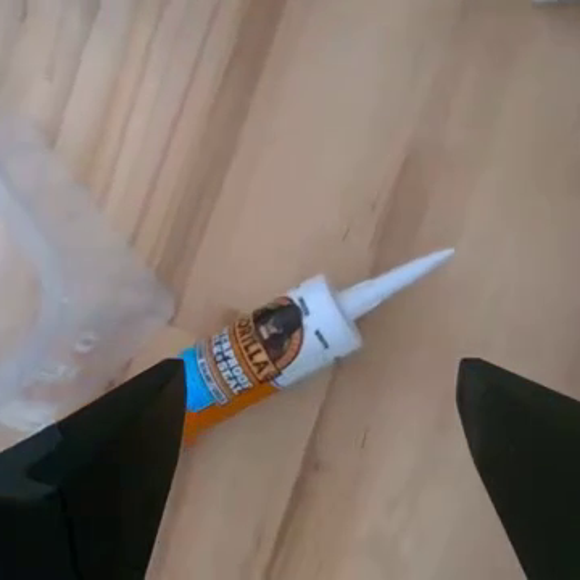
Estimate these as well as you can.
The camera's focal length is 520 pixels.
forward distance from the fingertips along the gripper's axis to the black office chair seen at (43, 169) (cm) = not found
